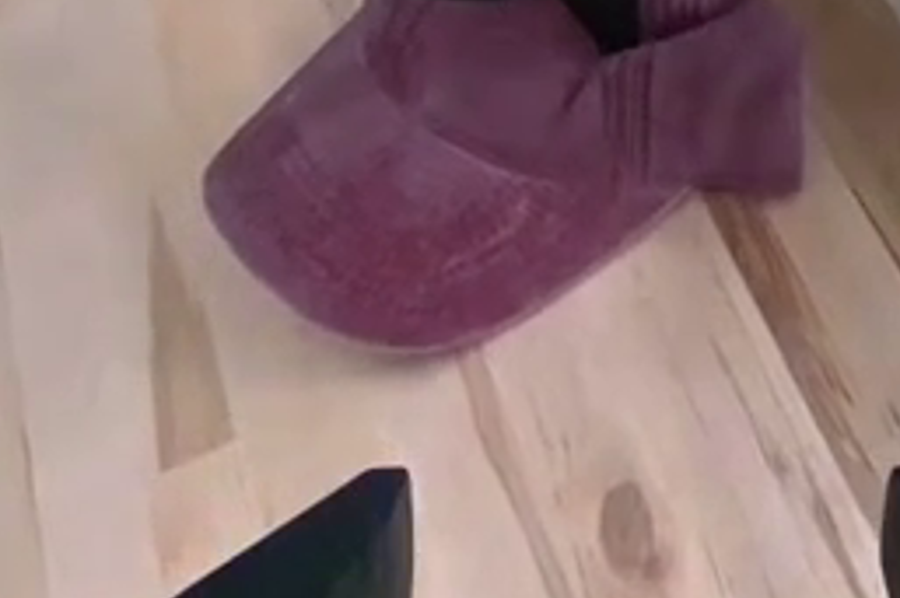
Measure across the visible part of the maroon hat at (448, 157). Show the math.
True size ≈ 19.0 cm
Endpoints: (239, 257), (770, 4)
Apparent size = √((770 - 239)² + (257 - 4)²) = 588 px
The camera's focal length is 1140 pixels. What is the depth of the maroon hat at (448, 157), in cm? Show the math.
Distance = focal length · true size / apparent size = 1140 · 19.0 / 588 = 36.8 cm
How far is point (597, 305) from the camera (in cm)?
37.8
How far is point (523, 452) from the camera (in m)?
0.365
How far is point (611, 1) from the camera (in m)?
0.345
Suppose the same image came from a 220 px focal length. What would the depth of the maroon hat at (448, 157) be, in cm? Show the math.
Distance = focal length · true size / apparent size = 220 · 19.0 / 588 = 7.1 cm
